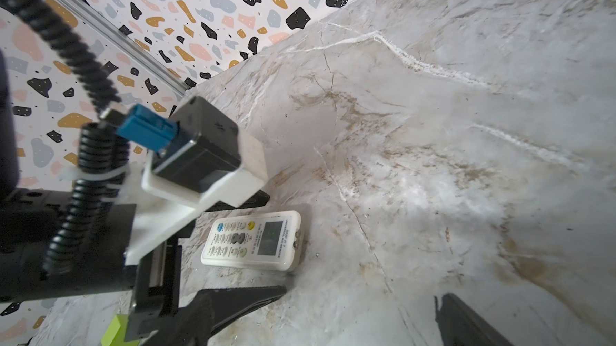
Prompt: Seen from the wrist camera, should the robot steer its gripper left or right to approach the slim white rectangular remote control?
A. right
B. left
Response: B

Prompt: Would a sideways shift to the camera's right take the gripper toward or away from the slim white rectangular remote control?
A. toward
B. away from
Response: B

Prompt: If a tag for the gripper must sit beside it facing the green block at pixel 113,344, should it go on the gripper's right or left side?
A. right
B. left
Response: B

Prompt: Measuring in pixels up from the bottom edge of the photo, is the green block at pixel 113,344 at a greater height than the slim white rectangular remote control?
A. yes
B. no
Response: B

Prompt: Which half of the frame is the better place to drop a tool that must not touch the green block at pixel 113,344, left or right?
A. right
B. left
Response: A

